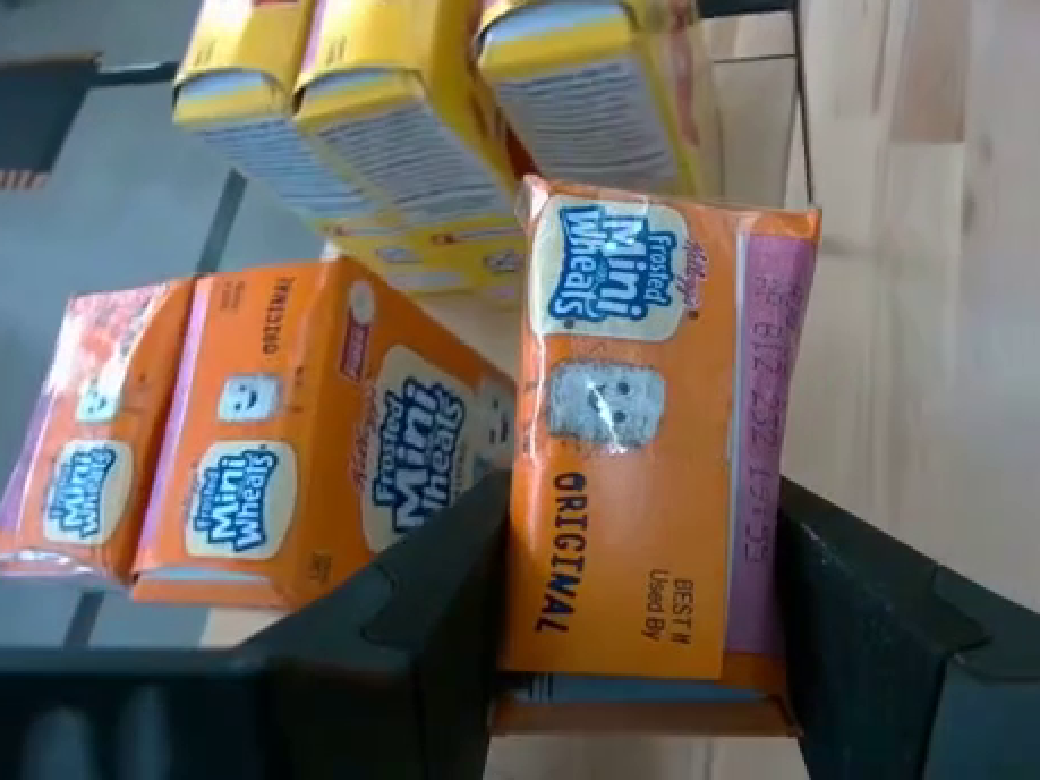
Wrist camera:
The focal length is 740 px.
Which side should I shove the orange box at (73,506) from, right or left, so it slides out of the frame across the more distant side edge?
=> left
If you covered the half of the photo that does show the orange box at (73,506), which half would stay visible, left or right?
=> right
